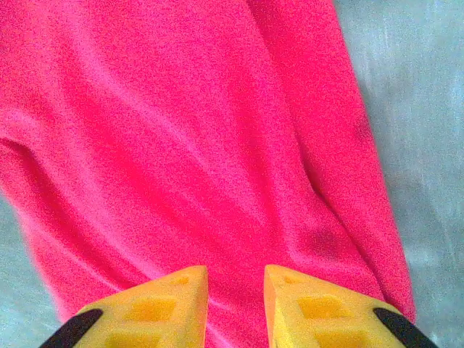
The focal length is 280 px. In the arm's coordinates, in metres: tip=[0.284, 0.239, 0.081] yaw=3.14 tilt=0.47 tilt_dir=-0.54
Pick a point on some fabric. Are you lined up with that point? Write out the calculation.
Fabric: at (179, 134)
Where the gripper would land: (280, 218)
Error right in the picture ~ -0.056 m
Error up in the picture ~ 0.041 m
Picture right, in the arm's axes = (cos(yaw), sin(yaw)) = (cos(3.14), sin(3.14)) = (-1.000, 0.002)
Picture up, in the arm's axes = (-sin(yaw), cos(yaw)) = (-0.002, -1.000)
Move = error right * picture right + error up * picture up = -0.056 * (-1.000, 0.002) + 0.041 * (-0.002, -1.000) = (0.056, -0.041) m
New position = tip + move = (0.284, 0.239) + (0.056, -0.041) = (0.340, 0.198) m
Length of the move = sqrt(0.056**2 + (-0.041)**2) = 0.069 m
Lined up (within 0.02 m)? 0.069 >= 0.02, so no
